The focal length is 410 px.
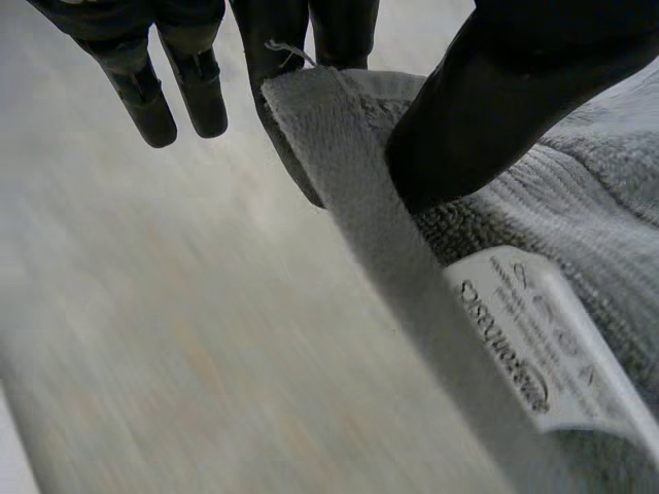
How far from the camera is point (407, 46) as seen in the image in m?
0.705

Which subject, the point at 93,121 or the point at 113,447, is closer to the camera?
the point at 113,447

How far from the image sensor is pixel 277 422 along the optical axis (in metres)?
0.480

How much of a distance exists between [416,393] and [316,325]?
5.87 inches

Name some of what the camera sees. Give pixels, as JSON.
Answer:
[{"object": "white label", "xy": [536, 339]}]

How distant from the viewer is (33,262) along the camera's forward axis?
61.6 centimetres

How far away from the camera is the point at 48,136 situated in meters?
0.736

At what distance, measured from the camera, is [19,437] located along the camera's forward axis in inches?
19.64

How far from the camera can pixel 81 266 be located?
1.983 feet

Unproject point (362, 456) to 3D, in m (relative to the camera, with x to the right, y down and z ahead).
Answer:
(0.037, 0.235, 0.458)

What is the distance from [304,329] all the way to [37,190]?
1.736 ft

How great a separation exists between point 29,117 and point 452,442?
910mm

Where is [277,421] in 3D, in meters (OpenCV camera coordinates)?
(-0.063, 0.204, 0.481)

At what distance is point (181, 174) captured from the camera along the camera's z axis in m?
0.666

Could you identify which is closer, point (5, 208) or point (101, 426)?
point (101, 426)

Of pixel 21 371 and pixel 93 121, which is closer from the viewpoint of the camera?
pixel 21 371

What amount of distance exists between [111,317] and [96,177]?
0.863 ft

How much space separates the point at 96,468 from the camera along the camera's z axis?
477 millimetres
